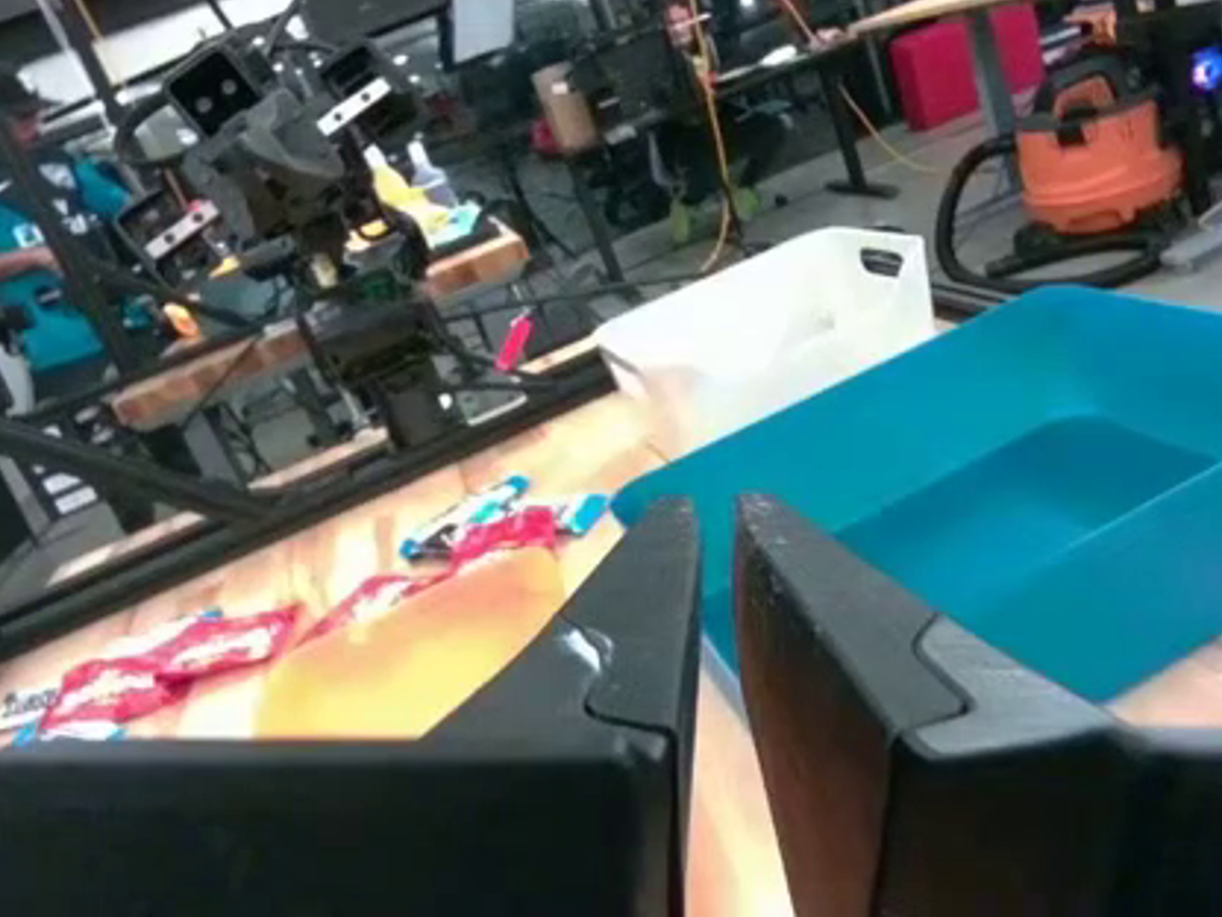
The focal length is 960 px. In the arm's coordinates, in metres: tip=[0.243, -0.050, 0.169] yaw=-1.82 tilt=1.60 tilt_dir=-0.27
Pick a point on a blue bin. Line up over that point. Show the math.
Blue bin: pixel (1105, 465)
Going straight down, the gripper lands: below the image
Error right in the image ≈ 0.144 m
Error up in the image ≈ 0.286 m
Image right, in the arm's axes = (cos(yaw), sin(yaw)) = (cos(-1.82), sin(-1.82)) = (-0.247, -0.969)
Image up, in the arm's axes = (-sin(yaw), cos(yaw)) = (0.969, -0.247)
Move = error right × image right + error up × image up = 0.144 × (-0.247, -0.969) + 0.286 × (0.969, -0.247) = (0.242, -0.210) m
Target = tip + move = (0.243, -0.050) + (0.242, -0.210) = (0.485, -0.260) m
Length of the move = √(0.242² + (-0.210)²) = 0.320 m
Lined up already (within 0.02 m)? 0.320 ≥ 0.02, so no
